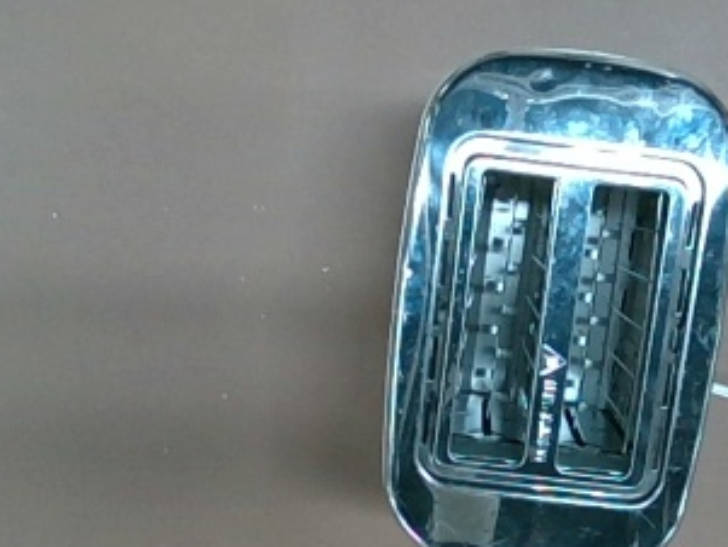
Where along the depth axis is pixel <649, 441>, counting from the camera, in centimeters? It's about 43.6 cm away.
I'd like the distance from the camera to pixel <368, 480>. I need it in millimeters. 633 mm.
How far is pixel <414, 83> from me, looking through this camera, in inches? I'd estimate 24.0 in.
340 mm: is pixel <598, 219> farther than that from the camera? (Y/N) Y
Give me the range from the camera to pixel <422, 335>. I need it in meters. I'd estimate 0.440 m.
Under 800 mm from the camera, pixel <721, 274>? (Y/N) Y
